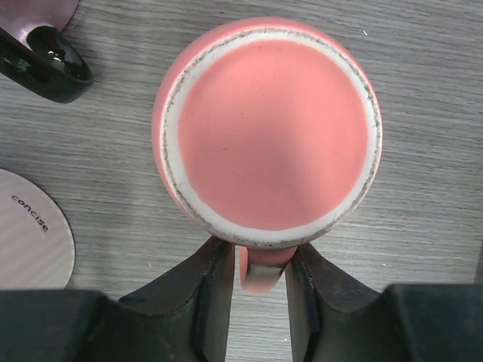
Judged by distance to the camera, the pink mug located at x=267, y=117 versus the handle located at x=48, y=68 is closer.
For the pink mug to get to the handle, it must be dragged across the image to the left.
